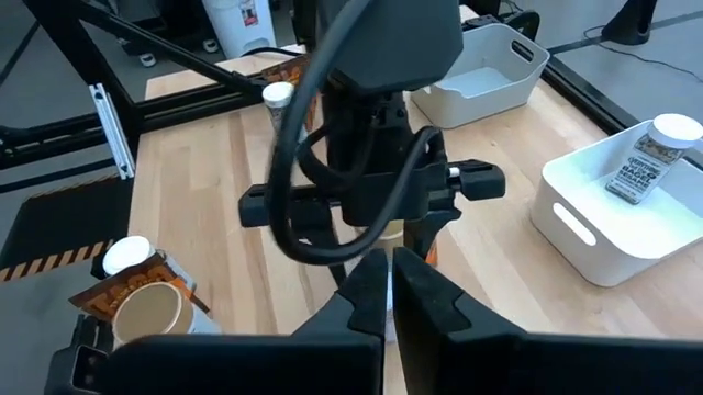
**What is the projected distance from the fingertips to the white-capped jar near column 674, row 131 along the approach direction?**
28.5 cm

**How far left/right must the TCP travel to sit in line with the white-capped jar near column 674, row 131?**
right 33.3 cm

